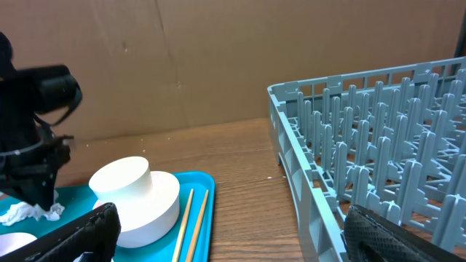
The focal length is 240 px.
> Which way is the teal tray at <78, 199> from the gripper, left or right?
Left
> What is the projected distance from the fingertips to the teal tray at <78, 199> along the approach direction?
About 10.3 inches
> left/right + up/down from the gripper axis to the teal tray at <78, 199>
Left: 11.0 inches, down: 8.7 inches
